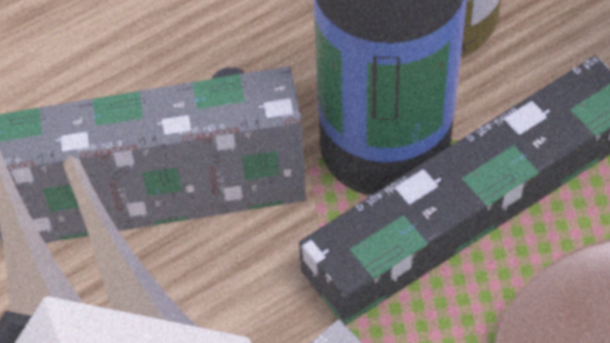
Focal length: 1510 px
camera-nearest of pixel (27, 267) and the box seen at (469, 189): Pixel (27, 267).
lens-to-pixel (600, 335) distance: 81.3 cm.
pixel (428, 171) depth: 82.9 cm.
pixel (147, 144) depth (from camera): 78.9 cm.
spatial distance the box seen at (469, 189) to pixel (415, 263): 4.9 cm.
